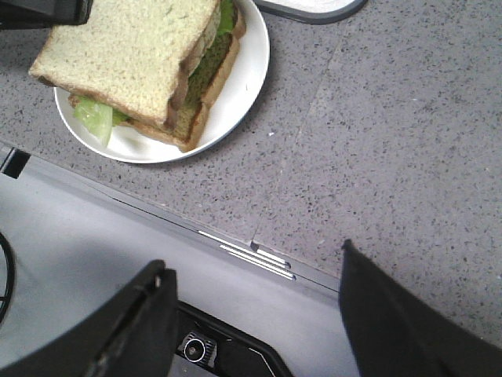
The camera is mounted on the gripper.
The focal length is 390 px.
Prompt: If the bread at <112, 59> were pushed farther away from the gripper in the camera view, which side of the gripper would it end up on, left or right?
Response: left

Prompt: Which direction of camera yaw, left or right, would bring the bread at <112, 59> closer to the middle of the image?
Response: left

